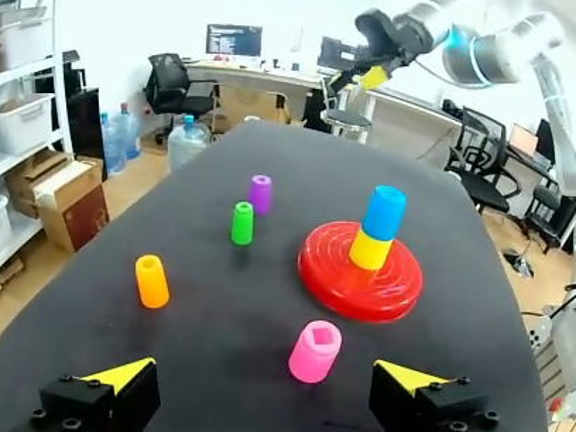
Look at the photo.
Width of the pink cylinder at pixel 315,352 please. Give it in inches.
1.5 in
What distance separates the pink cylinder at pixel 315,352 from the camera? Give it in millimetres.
240 mm
